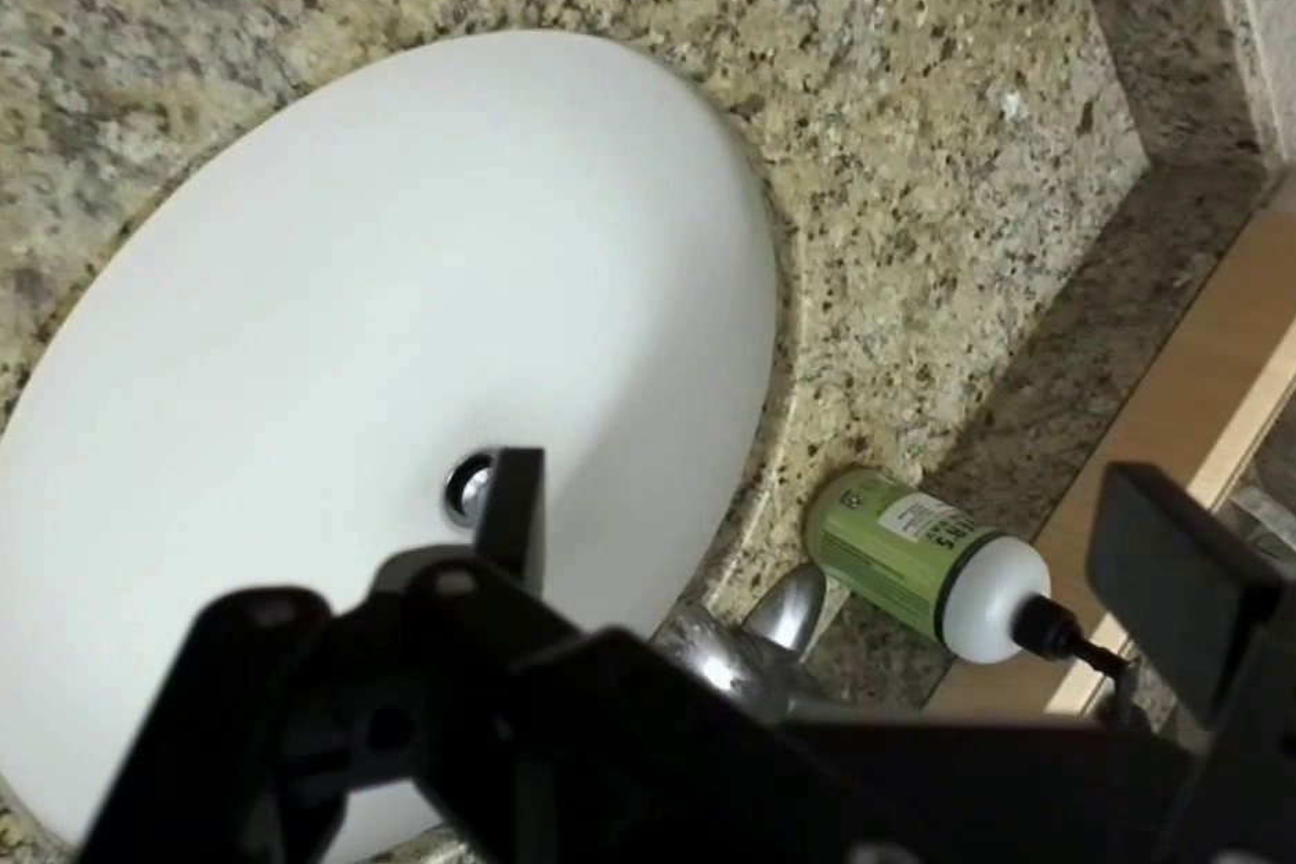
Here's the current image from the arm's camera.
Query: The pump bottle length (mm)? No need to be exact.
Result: Roughly 181 mm.
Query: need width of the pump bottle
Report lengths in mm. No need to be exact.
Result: Roughly 68 mm.
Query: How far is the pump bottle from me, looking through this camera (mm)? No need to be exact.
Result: It's about 541 mm away.
